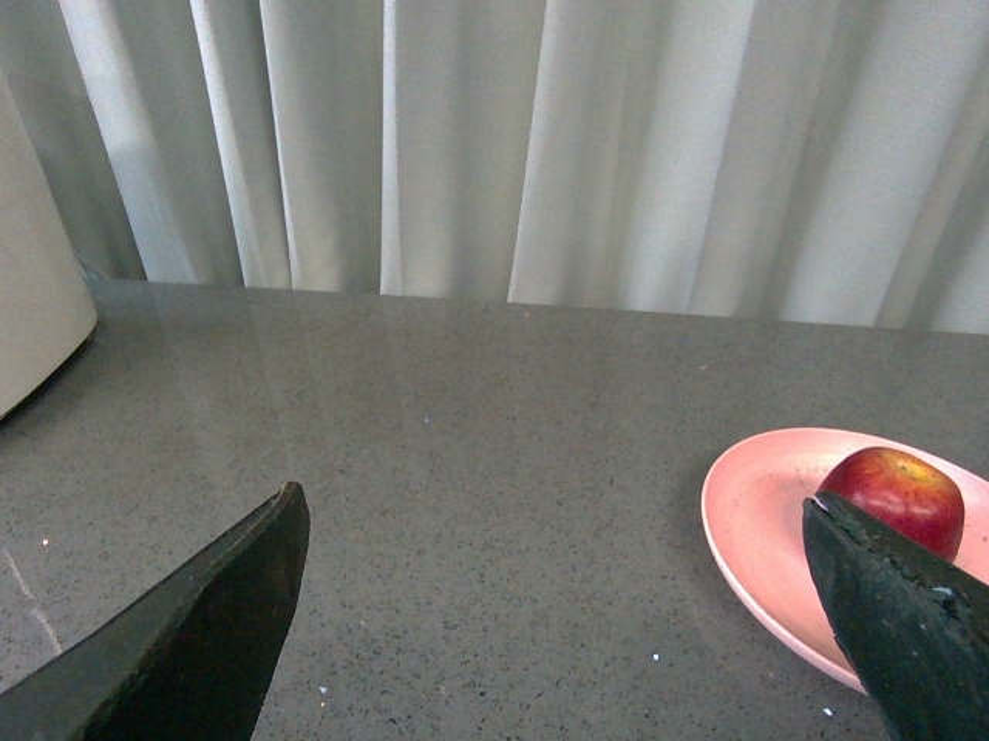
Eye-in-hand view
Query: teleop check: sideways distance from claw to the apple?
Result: Approximately 22.7 cm to the right.
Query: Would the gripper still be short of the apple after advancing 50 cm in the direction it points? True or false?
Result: false
